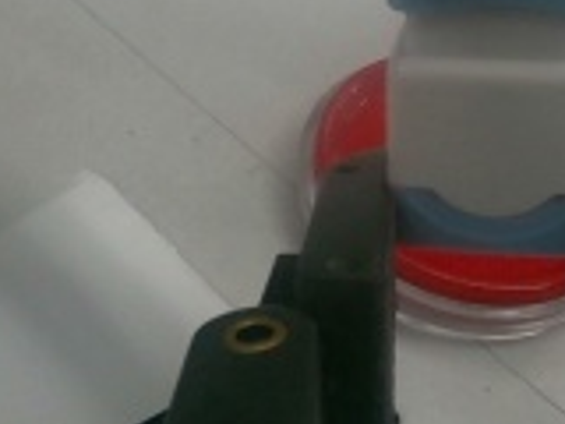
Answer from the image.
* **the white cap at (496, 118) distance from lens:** 8.5 cm
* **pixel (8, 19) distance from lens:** 21.2 cm
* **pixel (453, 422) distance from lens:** 14.7 cm
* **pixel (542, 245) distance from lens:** 9.0 cm
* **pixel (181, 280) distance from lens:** 16.4 cm
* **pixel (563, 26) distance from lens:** 8.0 cm
